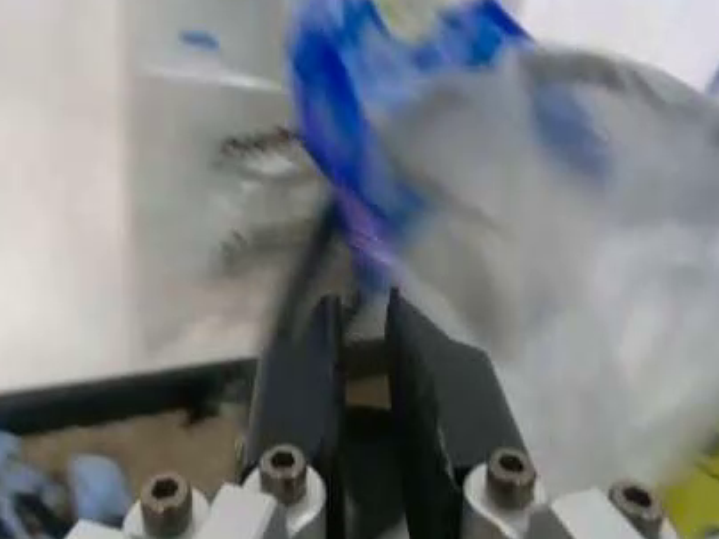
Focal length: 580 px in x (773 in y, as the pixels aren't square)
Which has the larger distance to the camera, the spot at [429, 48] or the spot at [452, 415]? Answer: spot at [429, 48]
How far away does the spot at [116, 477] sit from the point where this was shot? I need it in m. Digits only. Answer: 0.53
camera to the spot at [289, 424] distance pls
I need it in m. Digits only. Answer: 0.10
